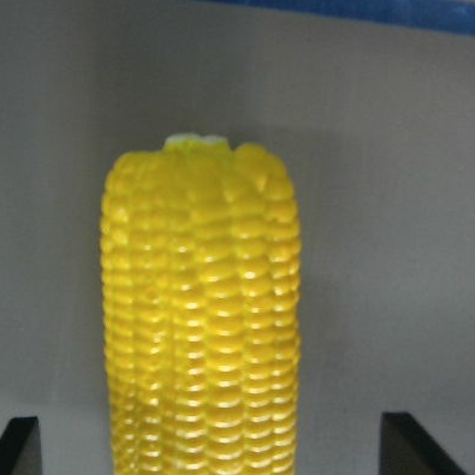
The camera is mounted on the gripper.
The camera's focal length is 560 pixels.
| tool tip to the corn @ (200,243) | 7 centimeters. |
